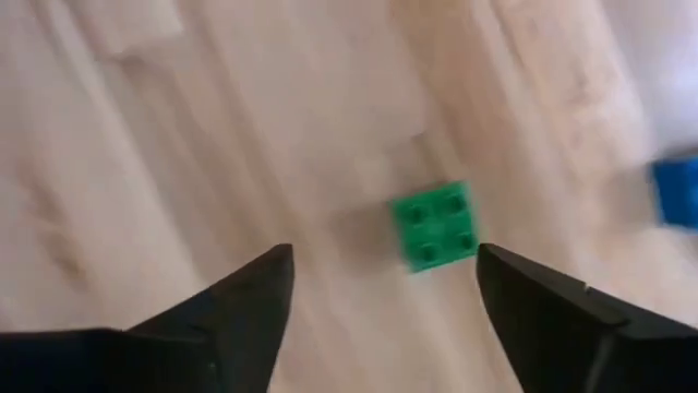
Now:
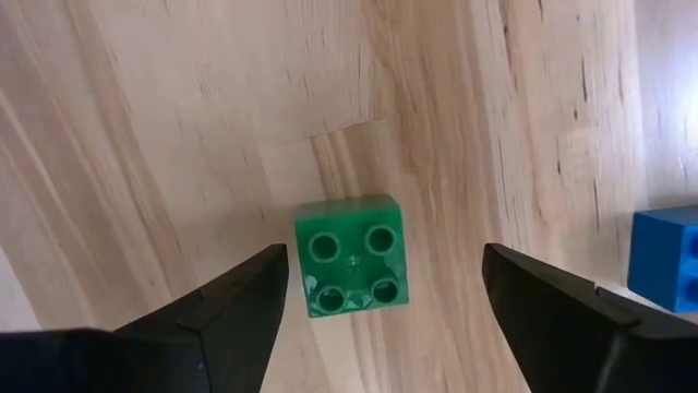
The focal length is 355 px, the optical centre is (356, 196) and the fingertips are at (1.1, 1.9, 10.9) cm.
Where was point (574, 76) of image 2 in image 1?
[570, 72]
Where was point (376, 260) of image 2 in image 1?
[454, 222]
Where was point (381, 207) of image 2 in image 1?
[449, 188]
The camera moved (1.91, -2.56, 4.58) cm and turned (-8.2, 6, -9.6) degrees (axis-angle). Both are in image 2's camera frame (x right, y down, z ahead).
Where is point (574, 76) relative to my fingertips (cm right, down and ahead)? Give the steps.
Match in image 1: (570, 72)
Lens distortion: small, but the point shifts too little to triangulate reliably
Estimated depth ≈ 12.5 cm
Right of the camera = (x - centre x) · depth / focal length = (574 - 356) · 12.5 / 355 = 7.7 cm
Down from the camera = (y - centre y) · depth / focal length = (76 - 196) · 12.5 / 355 = -4.2 cm
Offset = (right, down, depth) - fingertips = (7.7, -4.2, 12.5) - (1.1, 1.9, 10.9) = (6.6, -6.1, 1.6) cm
Would the fingertips close on that exact spot? no
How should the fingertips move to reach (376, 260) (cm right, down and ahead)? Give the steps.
Match in image 1: (454, 222)
Lens distortion: small
With the camera's turn undone = (454, 222) rotated by (8.2, -6, 9.6) degrees = (414, 184)
Disparity in y = 184 - 260 = -76 px
Pixels from centre = 184 - 196 = -12 px
Depth = (focal length · move down - pixels from centre · move ahead) / disparity = (355 · (-2.56) - (-12) · 4.58) / (-76) = (-908.8 - (-54.96)) / (-76) = -853.84 / (-76) = 11.2 cm
Right of the camera = (x - centre x) · depth / focal length = (376 - 356) · 11.2 / 355 = 0.6 cm
Down from the camera = (y - centre y) · depth / focal length = (260 - 196) · 11.2 / 355 = 2.0 cm
Offset = (right, down, depth) - fingertips = (0.6, 2.0, 11.2) - (1.1, 1.9, 10.9) = (-0.5, 0.1, 0.3) cm
Would the fingertips close on that exact spot? yes
